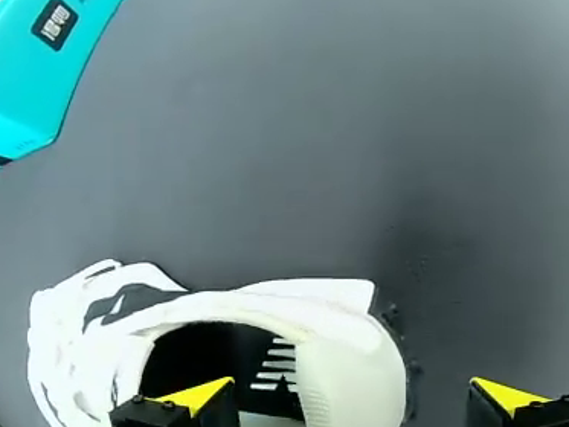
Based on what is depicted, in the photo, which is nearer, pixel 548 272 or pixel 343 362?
pixel 343 362

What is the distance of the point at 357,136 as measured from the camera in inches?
7.95

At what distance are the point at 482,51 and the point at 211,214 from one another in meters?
0.24

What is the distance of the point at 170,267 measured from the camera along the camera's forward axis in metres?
0.22

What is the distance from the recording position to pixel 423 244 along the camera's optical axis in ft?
0.58

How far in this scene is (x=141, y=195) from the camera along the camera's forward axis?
0.24 metres

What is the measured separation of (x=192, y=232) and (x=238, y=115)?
90mm

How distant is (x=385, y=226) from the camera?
0.18 m

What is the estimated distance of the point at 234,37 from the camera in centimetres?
25.3

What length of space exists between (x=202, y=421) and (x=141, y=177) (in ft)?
0.69

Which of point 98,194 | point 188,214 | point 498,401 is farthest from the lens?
point 98,194

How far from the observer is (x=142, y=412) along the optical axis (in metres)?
0.07

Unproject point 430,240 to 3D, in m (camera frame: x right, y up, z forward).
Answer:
(0.086, -0.015, 0.176)

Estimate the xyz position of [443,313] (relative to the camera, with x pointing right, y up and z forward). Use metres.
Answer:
(0.092, -0.057, 0.165)

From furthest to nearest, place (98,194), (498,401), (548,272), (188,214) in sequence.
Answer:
1. (98,194)
2. (188,214)
3. (548,272)
4. (498,401)

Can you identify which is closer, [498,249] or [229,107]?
[498,249]

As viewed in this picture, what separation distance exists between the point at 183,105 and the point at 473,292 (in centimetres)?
25.3

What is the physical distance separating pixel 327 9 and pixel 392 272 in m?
0.22

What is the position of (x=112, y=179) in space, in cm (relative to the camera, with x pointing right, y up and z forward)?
(-15.3, 3.5, 25.5)

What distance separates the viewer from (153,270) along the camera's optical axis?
0.701 ft

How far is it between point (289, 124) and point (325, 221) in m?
0.07

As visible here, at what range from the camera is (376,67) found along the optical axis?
0.21m

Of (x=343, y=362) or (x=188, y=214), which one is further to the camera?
(x=188, y=214)
